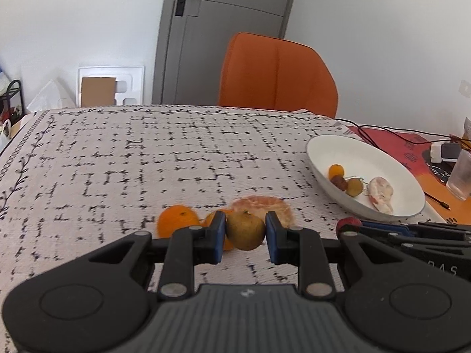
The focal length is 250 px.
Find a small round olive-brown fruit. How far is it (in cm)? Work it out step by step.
Position in the image: (245, 230)
Edge pixels: (243, 210), (243, 250)
Apparent span = 250 − 210 = 40 px
Real span ≈ 2.3 cm
Distance from the camera = focal length × real span / apparent span = 250 × 2.3 / 40 = 14.4 cm
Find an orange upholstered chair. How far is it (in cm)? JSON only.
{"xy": [278, 76], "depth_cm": 84.6}
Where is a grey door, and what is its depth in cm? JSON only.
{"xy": [229, 16], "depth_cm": 147.7}
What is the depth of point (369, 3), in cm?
96.0
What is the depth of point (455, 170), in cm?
43.9
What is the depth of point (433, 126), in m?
0.763
